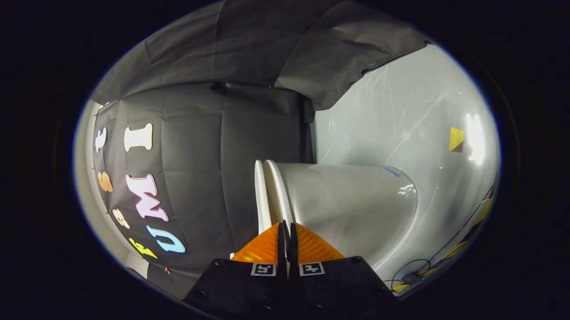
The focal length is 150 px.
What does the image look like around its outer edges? Dark, with a round fisheye border
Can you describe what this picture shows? A fisheye view shows a gripper with orange fingers in front of a silvery, rounded object, with dark cloth, colorful letters and a pale shiny surface around it.
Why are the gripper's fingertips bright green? The gripper's fingers aren't green; they are orange.
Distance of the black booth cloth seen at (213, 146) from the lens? 62.9cm
